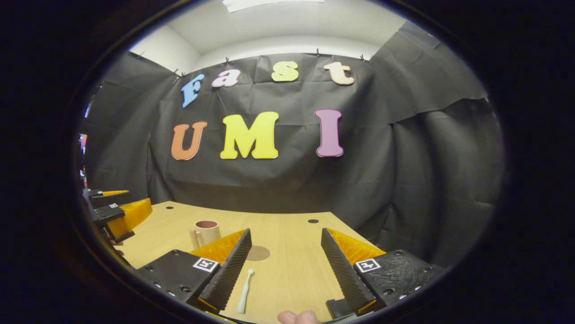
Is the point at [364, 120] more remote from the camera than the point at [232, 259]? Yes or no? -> yes
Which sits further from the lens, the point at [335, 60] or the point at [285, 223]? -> the point at [335, 60]
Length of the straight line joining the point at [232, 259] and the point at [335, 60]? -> 138.3 centimeters
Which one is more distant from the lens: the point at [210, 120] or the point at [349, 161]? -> the point at [210, 120]
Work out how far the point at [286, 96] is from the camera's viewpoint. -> 84.5 centimeters
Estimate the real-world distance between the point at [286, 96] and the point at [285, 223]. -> 84.6 centimeters
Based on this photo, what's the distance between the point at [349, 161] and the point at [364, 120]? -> 31.1 centimeters
